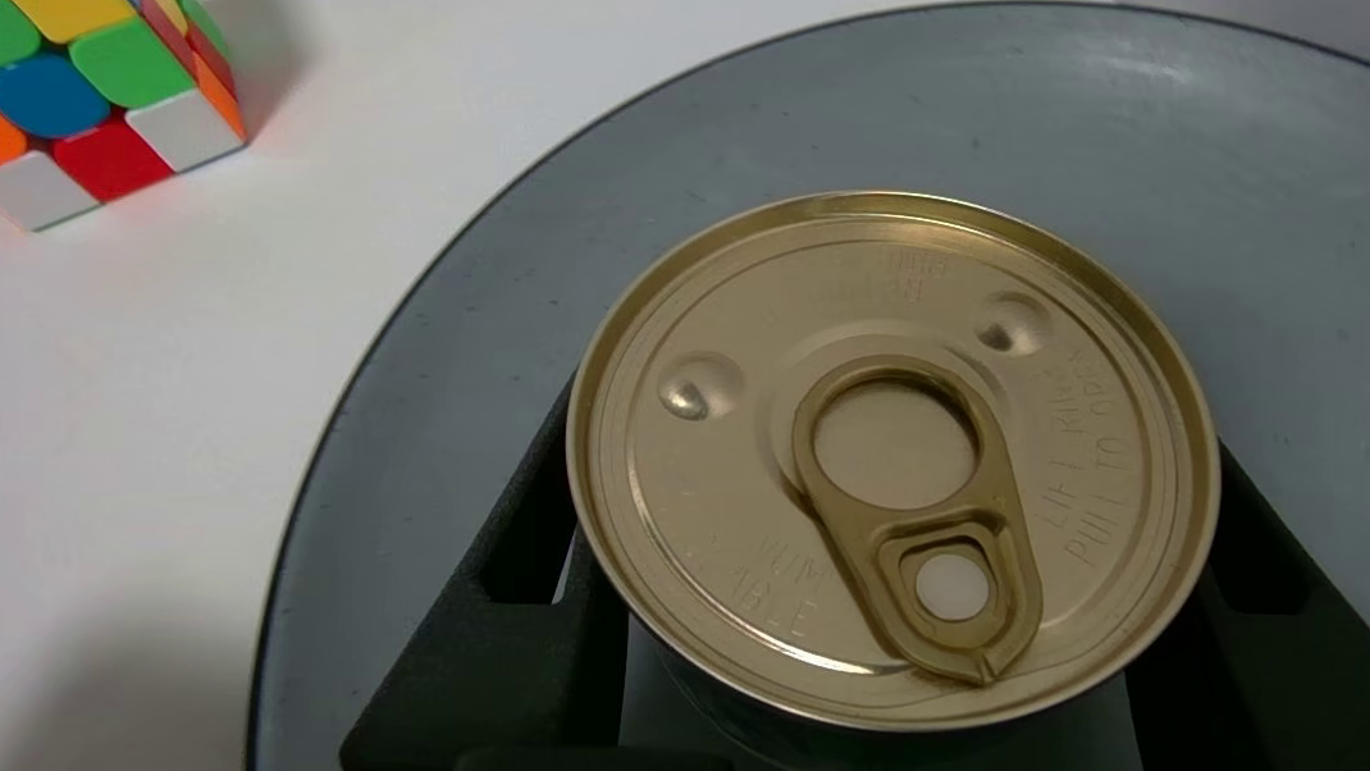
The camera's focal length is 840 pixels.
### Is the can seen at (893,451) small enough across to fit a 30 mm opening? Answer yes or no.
no

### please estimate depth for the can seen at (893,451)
9.4 cm

